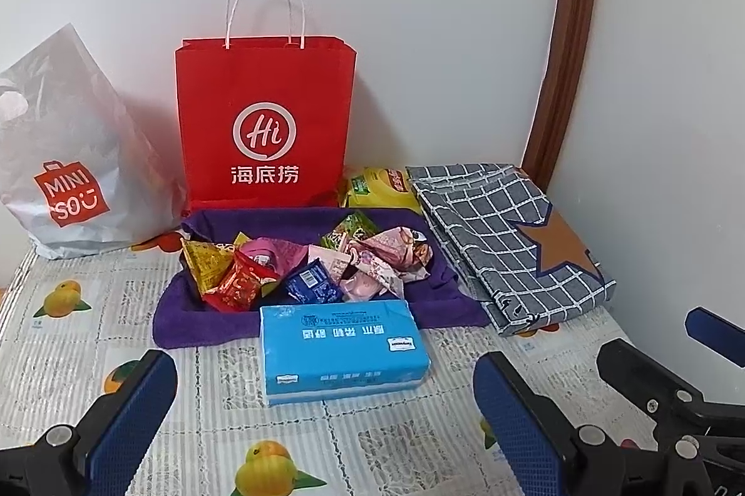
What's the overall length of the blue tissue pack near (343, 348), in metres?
0.154 m end to end.
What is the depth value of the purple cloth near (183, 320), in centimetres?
38.5 cm, roughly.
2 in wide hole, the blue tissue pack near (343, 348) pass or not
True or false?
False
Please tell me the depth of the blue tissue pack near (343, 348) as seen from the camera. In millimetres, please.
Maybe 344 mm.
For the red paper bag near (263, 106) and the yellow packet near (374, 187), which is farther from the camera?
It would be the yellow packet.
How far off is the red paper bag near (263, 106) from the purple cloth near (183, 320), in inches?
roughly 11.2 in
